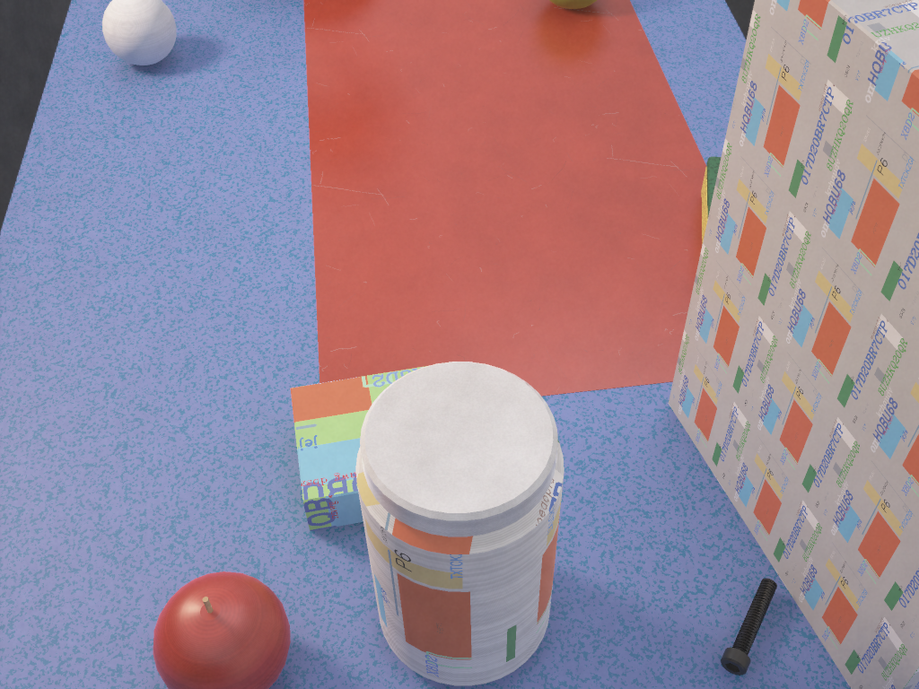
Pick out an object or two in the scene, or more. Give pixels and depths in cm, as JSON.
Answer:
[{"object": "jar", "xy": [461, 518], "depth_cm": 36.7}]

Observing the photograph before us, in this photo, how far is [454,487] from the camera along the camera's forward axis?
0.37 m

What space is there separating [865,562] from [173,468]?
35.4 centimetres

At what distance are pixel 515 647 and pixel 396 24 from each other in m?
0.58

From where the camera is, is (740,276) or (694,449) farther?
(694,449)

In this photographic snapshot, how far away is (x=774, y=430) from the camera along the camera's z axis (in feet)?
1.54

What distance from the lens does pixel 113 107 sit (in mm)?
787

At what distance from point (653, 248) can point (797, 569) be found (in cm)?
25.2

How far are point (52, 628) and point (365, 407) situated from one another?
189 mm

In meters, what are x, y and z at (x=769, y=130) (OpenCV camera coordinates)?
(0.125, -0.086, 0.408)

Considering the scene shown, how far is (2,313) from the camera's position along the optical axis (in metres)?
0.64

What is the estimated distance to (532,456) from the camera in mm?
383

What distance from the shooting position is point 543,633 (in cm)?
47.6

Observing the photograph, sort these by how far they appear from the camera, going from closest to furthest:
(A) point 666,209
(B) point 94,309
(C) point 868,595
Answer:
(C) point 868,595
(B) point 94,309
(A) point 666,209

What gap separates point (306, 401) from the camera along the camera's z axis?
21.64 inches

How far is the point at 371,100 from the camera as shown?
0.79 m

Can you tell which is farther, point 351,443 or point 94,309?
point 94,309

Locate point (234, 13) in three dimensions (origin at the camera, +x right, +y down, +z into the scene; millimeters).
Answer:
(-195, -286, 877)
